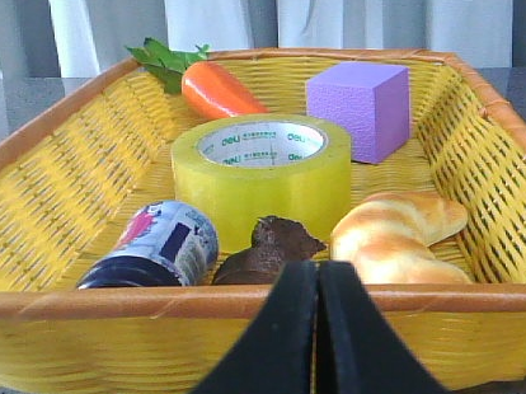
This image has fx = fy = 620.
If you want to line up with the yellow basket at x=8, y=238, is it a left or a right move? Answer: left
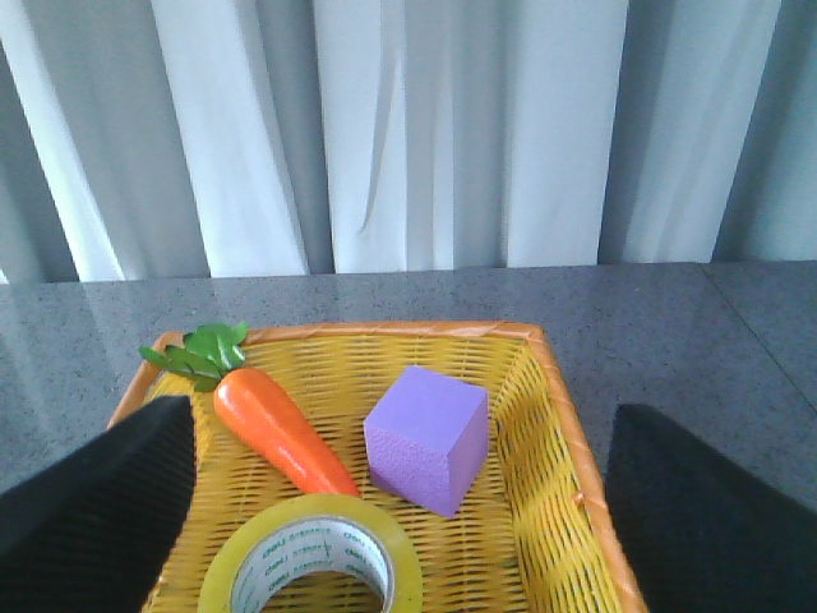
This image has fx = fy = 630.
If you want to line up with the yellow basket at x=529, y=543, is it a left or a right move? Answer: right
